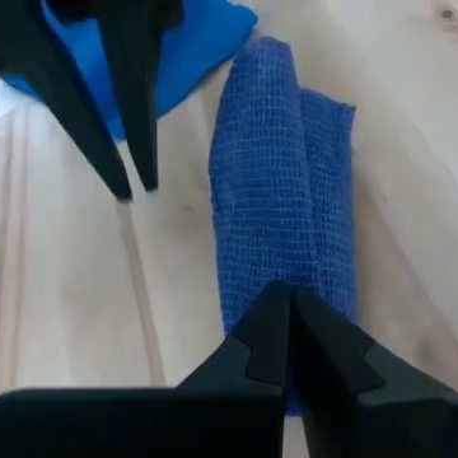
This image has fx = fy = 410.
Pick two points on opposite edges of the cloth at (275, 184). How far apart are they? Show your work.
Physical size ≈ 4.6 cm
Opposite edges: (212, 185), (352, 183)
Size in pixels = √((352 − 212)² + (185 − 183)²) = 140 px
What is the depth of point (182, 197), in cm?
19.3
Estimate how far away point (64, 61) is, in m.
0.132
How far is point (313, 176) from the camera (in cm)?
12.5
